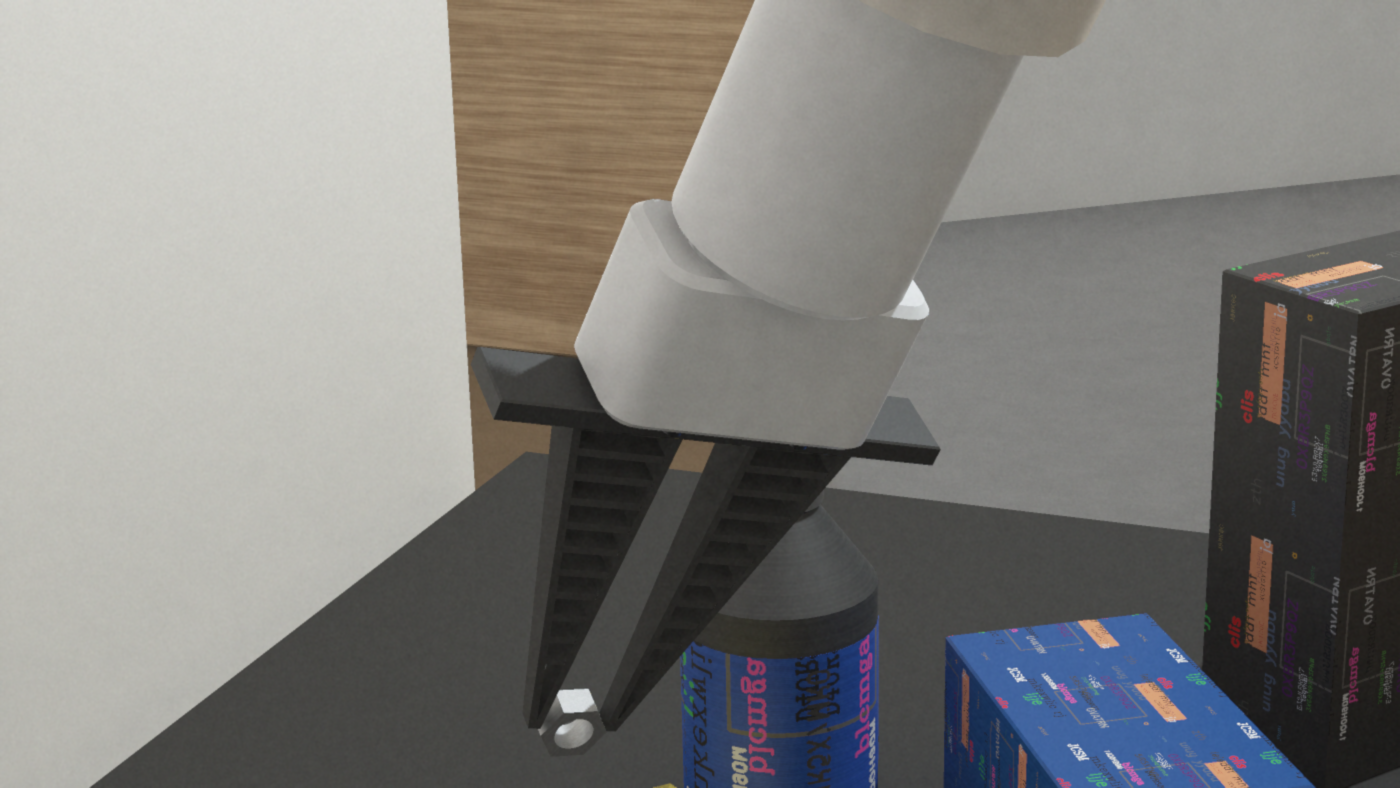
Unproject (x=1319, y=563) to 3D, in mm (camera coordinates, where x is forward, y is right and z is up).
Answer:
(799, 210, -57)

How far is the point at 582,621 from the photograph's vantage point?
0.592 m

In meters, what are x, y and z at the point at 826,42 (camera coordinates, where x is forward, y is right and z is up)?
(0.491, 0.026, 0.073)

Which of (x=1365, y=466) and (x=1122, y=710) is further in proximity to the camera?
(x=1365, y=466)

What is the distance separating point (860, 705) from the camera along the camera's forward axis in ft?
2.518

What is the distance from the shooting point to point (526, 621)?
3.195 ft

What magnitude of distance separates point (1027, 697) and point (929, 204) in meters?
0.267

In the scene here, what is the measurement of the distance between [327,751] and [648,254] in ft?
1.310

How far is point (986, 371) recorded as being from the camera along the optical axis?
10.359 ft

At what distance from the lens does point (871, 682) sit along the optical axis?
0.772 m

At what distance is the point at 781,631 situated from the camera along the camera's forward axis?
745mm

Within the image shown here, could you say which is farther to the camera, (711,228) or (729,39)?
(729,39)

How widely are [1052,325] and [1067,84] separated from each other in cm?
68.5

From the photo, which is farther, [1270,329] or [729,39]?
[729,39]

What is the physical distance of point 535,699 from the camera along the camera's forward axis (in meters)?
0.606

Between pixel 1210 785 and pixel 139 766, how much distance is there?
1.298ft

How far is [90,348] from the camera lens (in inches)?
34.70
